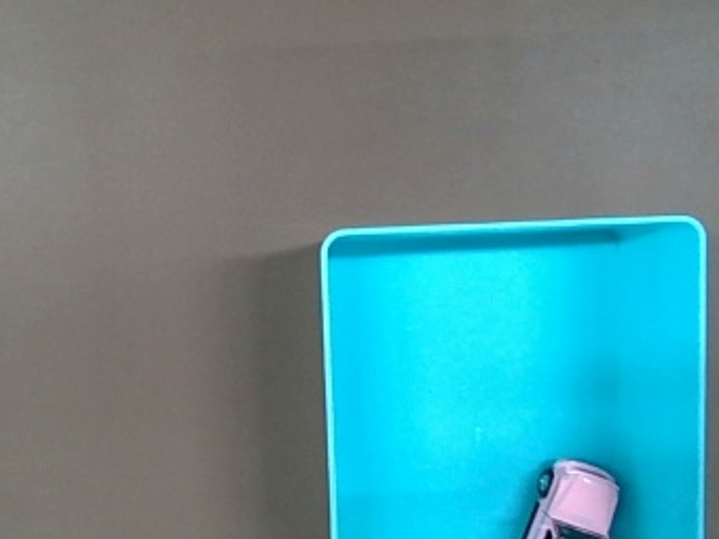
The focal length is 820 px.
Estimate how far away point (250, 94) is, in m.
0.558
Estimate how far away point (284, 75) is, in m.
0.558
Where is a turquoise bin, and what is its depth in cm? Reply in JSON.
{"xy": [498, 349], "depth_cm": 56.9}
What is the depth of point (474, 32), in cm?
55.8
